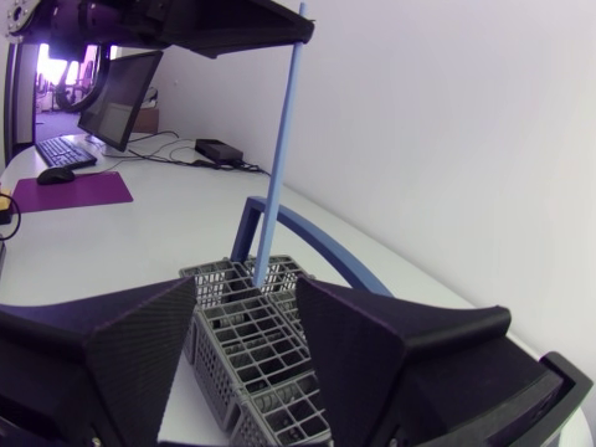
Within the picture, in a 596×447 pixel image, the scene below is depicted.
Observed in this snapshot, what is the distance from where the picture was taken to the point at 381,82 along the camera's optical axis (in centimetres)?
71.2

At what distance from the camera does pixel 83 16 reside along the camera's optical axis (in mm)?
110

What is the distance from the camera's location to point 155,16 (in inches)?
3.86

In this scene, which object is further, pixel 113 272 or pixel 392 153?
pixel 392 153

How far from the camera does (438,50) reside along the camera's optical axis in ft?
1.867

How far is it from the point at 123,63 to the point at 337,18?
857 millimetres

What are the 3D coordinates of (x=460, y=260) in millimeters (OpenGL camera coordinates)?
(420, -96, -636)

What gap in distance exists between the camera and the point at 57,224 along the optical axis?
44.0cm

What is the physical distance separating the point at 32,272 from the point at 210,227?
400 millimetres

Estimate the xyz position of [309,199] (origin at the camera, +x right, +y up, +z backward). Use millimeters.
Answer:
(42, 83, -978)

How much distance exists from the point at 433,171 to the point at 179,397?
2.323 ft

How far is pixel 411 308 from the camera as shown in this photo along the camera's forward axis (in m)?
0.073

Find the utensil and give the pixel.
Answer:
[281, 150]

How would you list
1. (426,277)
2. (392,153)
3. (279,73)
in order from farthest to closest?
(279,73) > (392,153) > (426,277)

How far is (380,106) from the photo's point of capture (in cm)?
73.2

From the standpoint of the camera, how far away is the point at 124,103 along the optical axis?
79.9cm

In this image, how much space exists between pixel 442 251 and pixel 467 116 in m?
0.344

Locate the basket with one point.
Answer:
(258,338)

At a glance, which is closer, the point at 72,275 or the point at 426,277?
the point at 72,275
